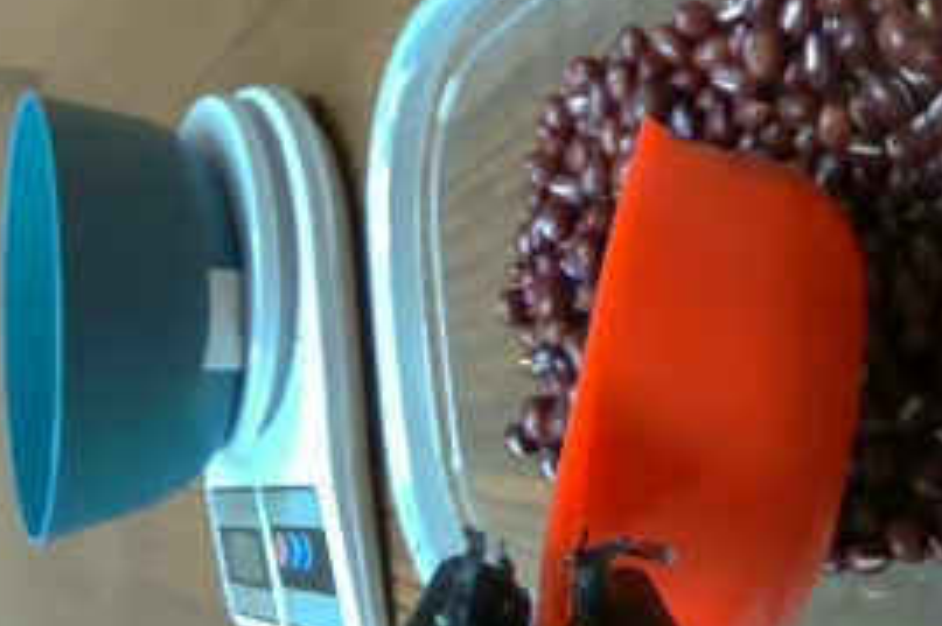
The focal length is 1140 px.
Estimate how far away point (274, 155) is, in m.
0.419
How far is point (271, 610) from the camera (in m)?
0.455
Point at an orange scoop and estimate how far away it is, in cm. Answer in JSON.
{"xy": [716, 403], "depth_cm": 12.3}
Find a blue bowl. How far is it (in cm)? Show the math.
Location: (117, 208)
Edges: (122, 117), (122, 512)
Size in pixels = 512 − 117 = 395 px
Real size ≈ 13.9 cm
Depth = focal length × real size ÷ size in pixels = 1140 × 13.9 ÷ 395 = 40.1 cm
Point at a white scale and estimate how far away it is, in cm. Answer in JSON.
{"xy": [288, 473], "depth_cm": 42.1}
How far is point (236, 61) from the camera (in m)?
0.558
